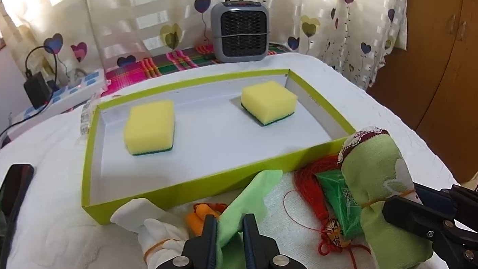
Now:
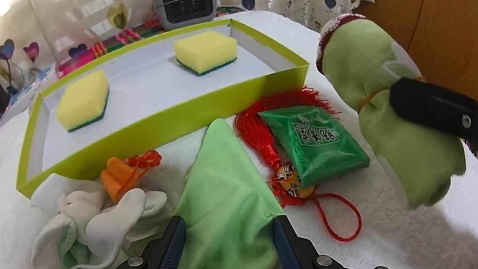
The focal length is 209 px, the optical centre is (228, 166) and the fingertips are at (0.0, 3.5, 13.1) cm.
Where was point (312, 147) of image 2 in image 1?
[353, 208]
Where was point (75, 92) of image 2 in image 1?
[144, 118]
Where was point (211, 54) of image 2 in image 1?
[276, 108]
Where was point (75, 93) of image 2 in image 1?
[144, 119]
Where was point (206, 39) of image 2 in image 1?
[271, 90]
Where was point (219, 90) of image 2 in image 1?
[289, 152]
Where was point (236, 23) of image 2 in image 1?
[294, 75]
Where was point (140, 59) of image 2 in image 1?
[203, 93]
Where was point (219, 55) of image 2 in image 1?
[282, 110]
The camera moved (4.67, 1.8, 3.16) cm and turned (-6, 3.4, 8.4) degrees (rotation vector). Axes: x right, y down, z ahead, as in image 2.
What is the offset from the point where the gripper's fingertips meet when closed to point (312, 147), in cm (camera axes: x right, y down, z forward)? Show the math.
Match in image 1: (353, 208)
Lens distortion: too large to triangulate
Estimated depth ≈ 14.0 cm
Right of the camera ≈ 6.0 cm
Down from the camera ≈ -1.4 cm
Offset = (right, down, depth) - fingertips = (6.0, -1.4, 14.0) - (0.0, 3.5, 13.1) = (6.0, -4.9, 0.9) cm
Is that point where the fingertips would close? no
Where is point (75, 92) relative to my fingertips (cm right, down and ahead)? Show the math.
Match in image 1: (144, 118)
Lens distortion: too large to triangulate
Estimated depth ≈ 16.0 cm
Right of the camera ≈ -15.5 cm
Down from the camera ≈ -7.5 cm
Offset = (right, down, depth) - fingertips = (-15.5, -7.5, 16.0) - (0.0, 3.5, 13.1) = (-15.5, -11.0, 2.9) cm
Is that point where the fingertips would close? no
